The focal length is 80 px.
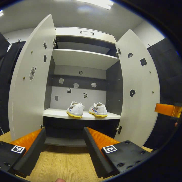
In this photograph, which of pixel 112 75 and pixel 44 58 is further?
pixel 112 75

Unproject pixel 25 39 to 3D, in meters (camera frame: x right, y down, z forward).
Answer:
(-0.932, -0.992, 0.718)

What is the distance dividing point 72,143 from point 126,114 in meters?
0.36

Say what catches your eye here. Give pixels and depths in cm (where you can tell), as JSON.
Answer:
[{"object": "wooden floor", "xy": [60, 164]}, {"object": "shoe cabinet", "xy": [84, 34], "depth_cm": 50.3}]

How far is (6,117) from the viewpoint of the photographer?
50.4 centimetres

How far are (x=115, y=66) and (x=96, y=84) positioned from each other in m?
0.26

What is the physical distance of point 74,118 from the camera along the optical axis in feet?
1.29

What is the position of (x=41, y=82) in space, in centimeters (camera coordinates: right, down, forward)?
(-21.5, -4.3, 30.2)

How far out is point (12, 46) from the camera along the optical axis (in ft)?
1.94

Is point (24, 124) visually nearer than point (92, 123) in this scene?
Yes

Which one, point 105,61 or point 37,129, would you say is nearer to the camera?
point 37,129

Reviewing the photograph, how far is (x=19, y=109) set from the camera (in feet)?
0.45

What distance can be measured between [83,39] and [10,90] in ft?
2.10

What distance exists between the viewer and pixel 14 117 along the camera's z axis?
4.52 inches

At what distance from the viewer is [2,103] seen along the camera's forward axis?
0.49 metres

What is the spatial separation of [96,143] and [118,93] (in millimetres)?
513

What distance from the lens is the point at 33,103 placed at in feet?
0.78

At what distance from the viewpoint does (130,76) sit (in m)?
0.43
